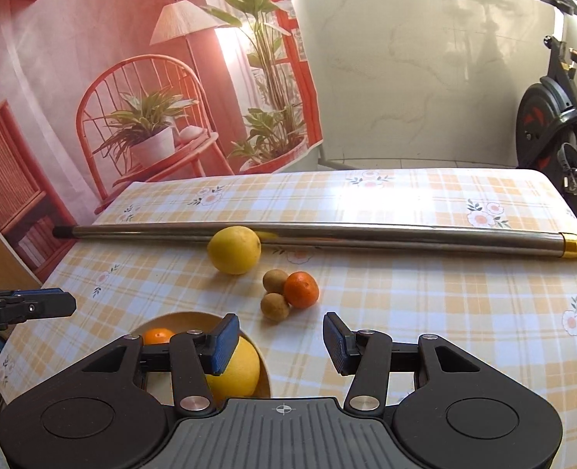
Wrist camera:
**Question:** the camera and the point at 260,87 less than 420 millimetres apart? Answer in JSON.
**Answer:** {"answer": false}

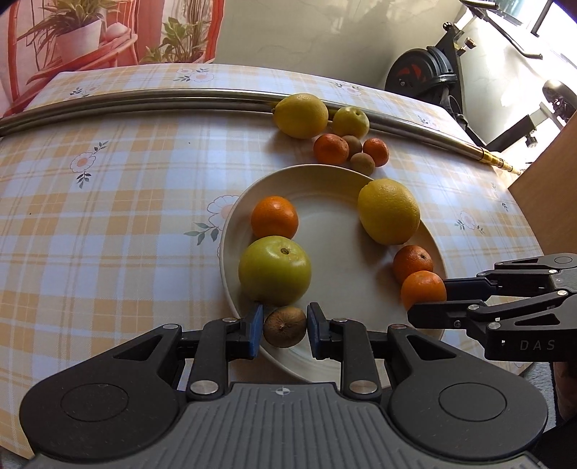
**Question:** the camera and the point at 208,29 less than 2000 millimetres apart? Answer in JSON.
**Answer:** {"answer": true}

